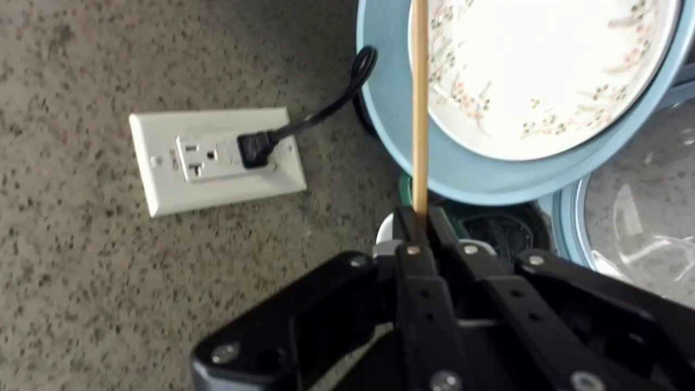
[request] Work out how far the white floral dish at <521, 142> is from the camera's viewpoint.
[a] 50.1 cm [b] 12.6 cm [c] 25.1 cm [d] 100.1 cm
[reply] c
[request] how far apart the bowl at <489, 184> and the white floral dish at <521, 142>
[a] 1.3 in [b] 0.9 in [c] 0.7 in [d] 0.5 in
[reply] a
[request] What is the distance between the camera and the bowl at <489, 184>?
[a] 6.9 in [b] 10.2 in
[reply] b
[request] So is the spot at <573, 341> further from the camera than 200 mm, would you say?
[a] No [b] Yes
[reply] a
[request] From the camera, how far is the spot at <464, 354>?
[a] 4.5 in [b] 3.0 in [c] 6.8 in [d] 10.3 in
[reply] b
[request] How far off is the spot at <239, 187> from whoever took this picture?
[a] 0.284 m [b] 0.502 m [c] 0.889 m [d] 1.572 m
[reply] a
